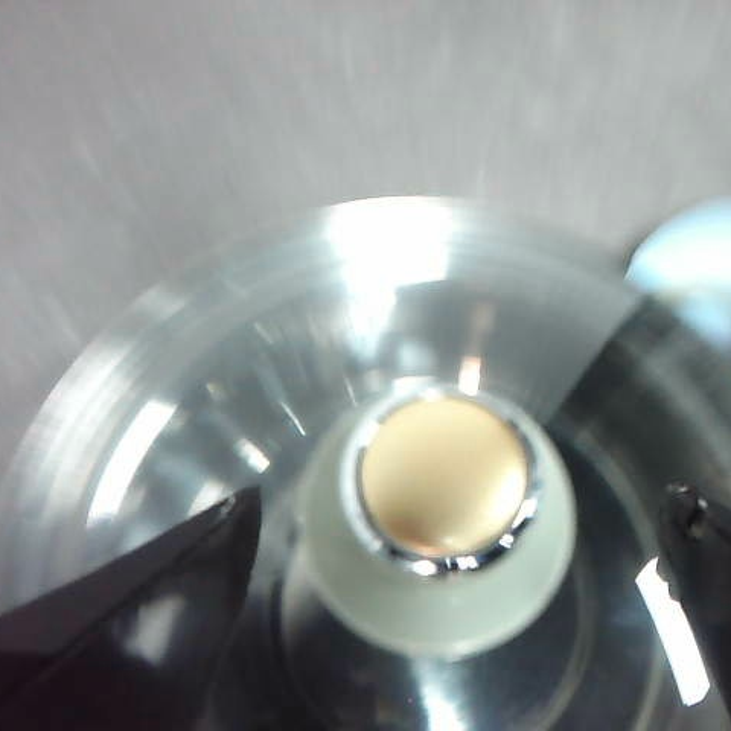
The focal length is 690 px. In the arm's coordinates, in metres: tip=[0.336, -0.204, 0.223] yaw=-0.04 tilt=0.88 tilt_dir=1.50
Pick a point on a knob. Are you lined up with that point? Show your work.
Knob: at (445, 520)
Going straight down, the gripper lands at: (459, 537)
Gap right in the image ≈ -0.003 m
Gap up in the image ≈ 0.004 m
Image right, in the arm's axes = (cos(yaw), sin(yaw)) = (cos(-0.04), sin(-0.04)) = (0.999, -0.040)
Image up, in the arm's axes = (-sin(yaw), cos(yaw)) = (0.040, 0.999)
Move = gap right × image right + gap up × image up = -0.003 × (0.999, -0.040) + 0.004 × (0.040, 0.999) = (-0.003, 0.004) m
Target = tip + move = (0.336, -0.204) + (-0.003, 0.004) = (0.333, -0.200) m
Distance to move = √((-0.003)² + 0.004²) = 0.005 m
Lined up (within 0.02 m)? 0.005 < 0.02, so yes
